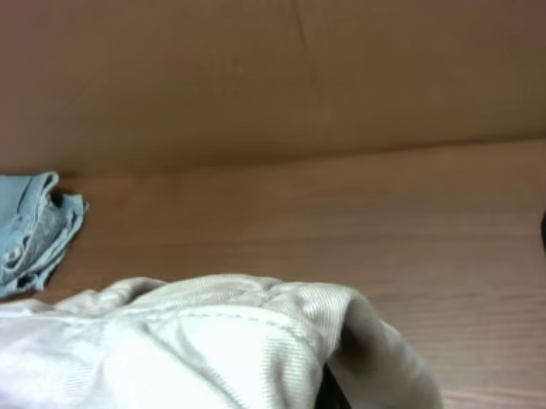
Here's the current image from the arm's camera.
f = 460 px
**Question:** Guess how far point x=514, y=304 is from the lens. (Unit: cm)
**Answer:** 55.9 cm

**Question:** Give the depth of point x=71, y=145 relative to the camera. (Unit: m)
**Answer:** 0.855 m

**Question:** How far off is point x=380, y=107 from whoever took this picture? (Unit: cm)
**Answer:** 67.7 cm

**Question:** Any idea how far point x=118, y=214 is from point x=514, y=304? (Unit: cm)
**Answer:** 67.0 cm

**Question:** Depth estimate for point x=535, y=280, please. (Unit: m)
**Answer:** 0.568 m

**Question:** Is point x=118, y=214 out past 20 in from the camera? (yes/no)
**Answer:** Yes

